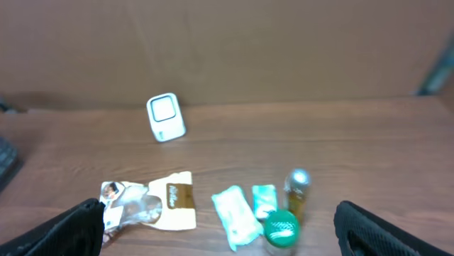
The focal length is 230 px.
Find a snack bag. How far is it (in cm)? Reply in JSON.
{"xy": [154, 203], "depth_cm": 53.0}
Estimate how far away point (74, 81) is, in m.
0.802
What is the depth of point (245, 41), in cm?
62.7
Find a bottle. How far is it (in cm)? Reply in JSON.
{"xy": [296, 185], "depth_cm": 40.1}
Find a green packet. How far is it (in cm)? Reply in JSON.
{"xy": [264, 191], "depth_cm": 53.0}
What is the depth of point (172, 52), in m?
0.674
